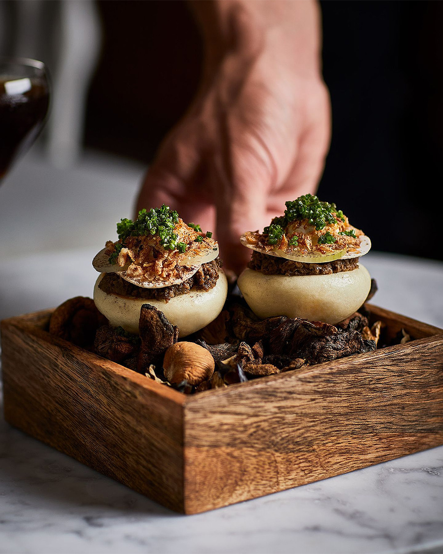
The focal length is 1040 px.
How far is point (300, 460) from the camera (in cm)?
36.6
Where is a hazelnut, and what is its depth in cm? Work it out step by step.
Location: (188, 363)
Endpoints: (163, 360), (213, 366)
Size in the image = √((213 − 163)² + (366 − 360)²) = 50 px
Actual size ≈ 1.8 cm
Depth = focal length × actual size ÷ size in the image = 1040 × 1.8 ÷ 50 = 37.4 cm
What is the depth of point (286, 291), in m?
0.399
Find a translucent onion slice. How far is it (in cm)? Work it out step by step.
Location: (314, 255)
Endpoints: (242, 243), (367, 252)
Size in the image = √((367 − 242)² + (252 − 243)²) = 125 px
Actual size ≈ 4.8 cm
Depth = focal length × actual size ÷ size in the image = 1040 × 4.8 ÷ 125 = 39.9 cm
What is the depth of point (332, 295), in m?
0.400
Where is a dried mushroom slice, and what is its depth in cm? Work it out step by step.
Location: (154, 337)
Endpoints: (145, 373), (156, 308)
Size in the image = √((156 − 145)² + (373 − 308)²) = 66 px
Actual size ≈ 2.4 cm
Depth = focal length × actual size ÷ size in the image = 1040 × 2.4 ÷ 66 = 37.8 cm
